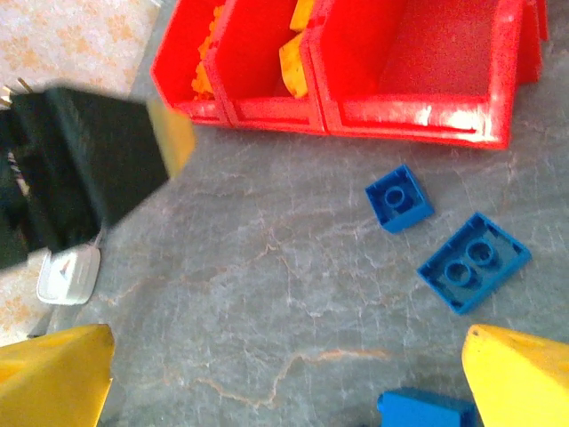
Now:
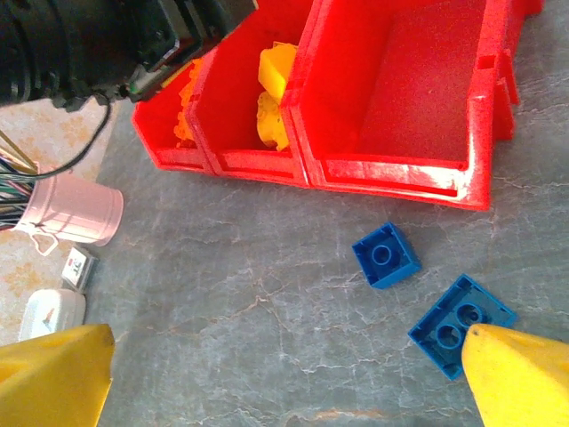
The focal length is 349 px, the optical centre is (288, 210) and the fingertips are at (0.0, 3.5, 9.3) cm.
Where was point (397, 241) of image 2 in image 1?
[411, 183]
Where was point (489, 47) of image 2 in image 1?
out of view
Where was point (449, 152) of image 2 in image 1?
[471, 89]
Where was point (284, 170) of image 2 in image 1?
[301, 116]
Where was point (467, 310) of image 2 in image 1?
[478, 249]
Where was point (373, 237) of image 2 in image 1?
[387, 181]
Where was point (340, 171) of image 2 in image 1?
[357, 114]
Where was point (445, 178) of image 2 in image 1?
[465, 116]
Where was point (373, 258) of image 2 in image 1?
[386, 200]
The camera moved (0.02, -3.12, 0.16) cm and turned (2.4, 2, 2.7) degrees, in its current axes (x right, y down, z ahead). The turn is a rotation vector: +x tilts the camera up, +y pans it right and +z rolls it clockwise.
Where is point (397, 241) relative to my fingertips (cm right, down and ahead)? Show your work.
In image 1: (411, 183)
Lens distortion: small
Corrected for the turn = (411, 183) rotated by (-2.4, -2, -2.7) degrees = (396, 192)
Parallax in y = 192 - 241 = -49 px
Pixels from centre = 192 - 210 = -18 px
Depth = (focal length × move down - pixels from centre × move ahead) / parallax = (349 × (-3.12) - (-18) × 0.16) / (-49) = (-1088.88 - (-2.88)) / (-49) = -1086 / (-49) = 22.2 cm
Right of the camera = (x - centre x) × depth / focal length = (397 - 288) × 22.2 / 349 = 6.9 cm
Down from the camera = (y - centre y) × depth / focal length = (241 - 210) × 22.2 / 349 = 2.0 cm
From the fingertips = (right, down, depth) - fingertips = (6.9, 2.0, 22.2) - (0.0, 3.5, 9.3) = (6.9, -1.5, 12.9) cm
Between the fingers? no
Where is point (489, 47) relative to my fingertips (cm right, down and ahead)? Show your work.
In image 1: out of view, so can't triangulate
Estimated depth ≈ 16.1 cm
Right of the camera ≈ 9.4 cm
Down from the camera ≈ -7.6 cm
From the fingertips = (right, down, depth) - fingertips = (9.4, -7.6, 16.1) - (0.0, 3.5, 9.3) = (9.4, -11.1, 6.8) cm
Between the fingers? no
